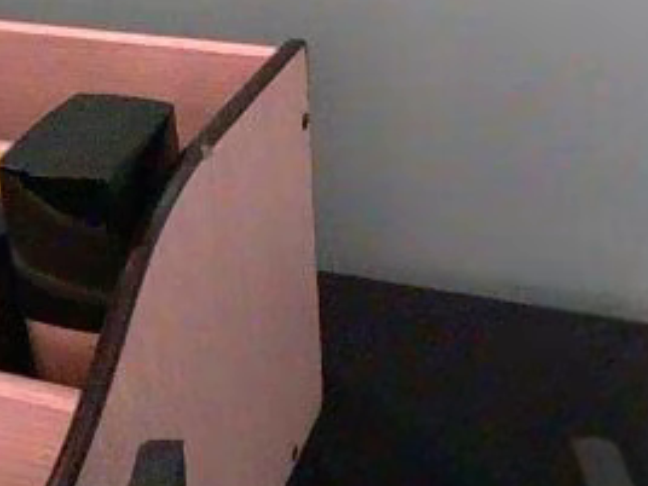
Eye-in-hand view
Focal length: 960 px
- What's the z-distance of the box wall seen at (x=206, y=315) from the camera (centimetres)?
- I'd say 23.0cm.
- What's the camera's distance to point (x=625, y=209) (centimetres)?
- Its depth is about 36.3cm.
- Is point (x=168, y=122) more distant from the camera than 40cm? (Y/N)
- N.
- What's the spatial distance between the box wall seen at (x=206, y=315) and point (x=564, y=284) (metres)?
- They're about 0.204m apart.
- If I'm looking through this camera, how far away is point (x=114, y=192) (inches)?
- Maybe 7.6in.
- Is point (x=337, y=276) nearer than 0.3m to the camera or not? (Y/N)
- N.
